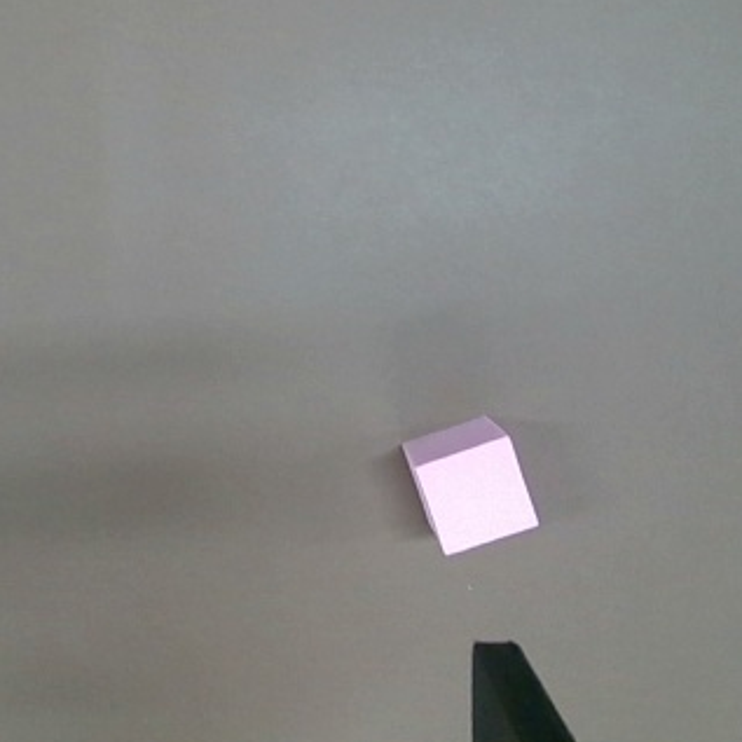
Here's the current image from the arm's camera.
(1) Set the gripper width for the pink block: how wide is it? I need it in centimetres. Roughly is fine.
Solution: roughly 6 cm
